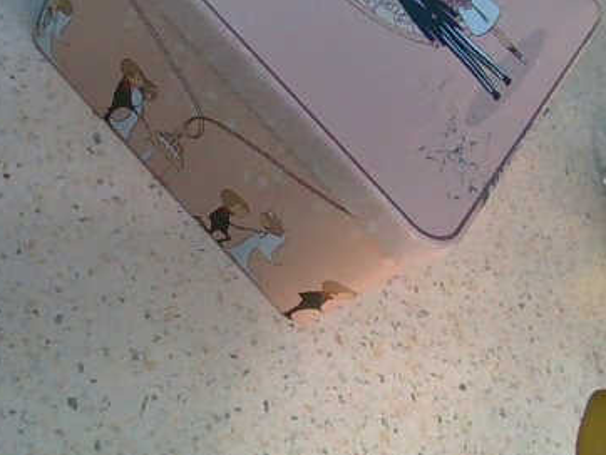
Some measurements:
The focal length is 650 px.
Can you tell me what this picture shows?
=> A pink box decorated with cartoon figures, including couples in black and white outfits, sits on a pale speckled surface.
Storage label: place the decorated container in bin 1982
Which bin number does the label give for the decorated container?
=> Bin 1982
the depth at the pink cartoon tin at (345, 2)?
=> That's 0.242 metres.
Give an estimate of the distance between the pink cartoon tin at (345, 2) and the point at (389, 432).
=> Around 0.173 metres, point to point.
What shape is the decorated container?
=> It is a rectangular box with rounded corners.
